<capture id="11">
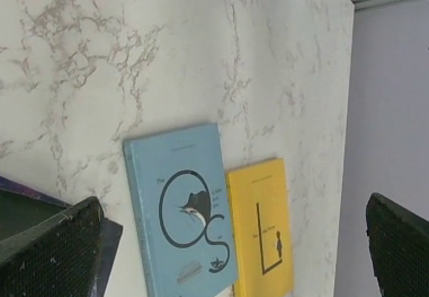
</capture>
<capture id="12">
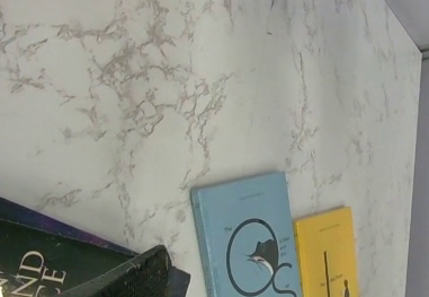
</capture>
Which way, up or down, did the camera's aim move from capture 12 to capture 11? down
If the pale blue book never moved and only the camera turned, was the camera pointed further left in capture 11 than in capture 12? no
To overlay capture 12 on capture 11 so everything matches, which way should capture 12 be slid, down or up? up
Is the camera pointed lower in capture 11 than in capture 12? yes
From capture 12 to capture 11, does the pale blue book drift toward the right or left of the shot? left
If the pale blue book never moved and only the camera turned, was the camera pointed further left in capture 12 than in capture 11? yes
